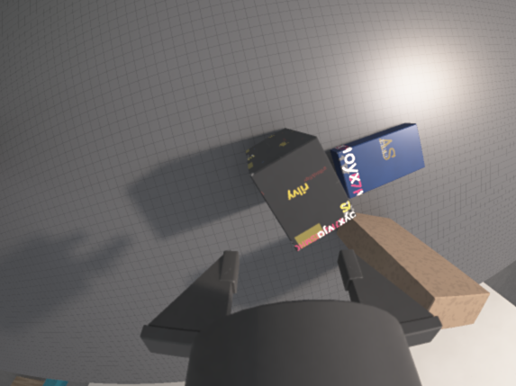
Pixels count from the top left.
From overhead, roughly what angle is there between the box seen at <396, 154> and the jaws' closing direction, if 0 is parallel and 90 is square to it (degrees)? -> 20°
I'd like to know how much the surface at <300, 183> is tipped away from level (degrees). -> 0°
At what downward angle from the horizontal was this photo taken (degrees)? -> 74°
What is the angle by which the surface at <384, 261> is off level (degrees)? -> 90°
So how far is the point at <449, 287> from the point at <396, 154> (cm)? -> 14.5 cm
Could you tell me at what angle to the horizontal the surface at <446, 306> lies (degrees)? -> 0°
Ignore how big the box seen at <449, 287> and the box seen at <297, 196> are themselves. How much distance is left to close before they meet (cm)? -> 5.1 cm
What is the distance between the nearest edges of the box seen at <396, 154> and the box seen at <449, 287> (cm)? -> 1.9 cm
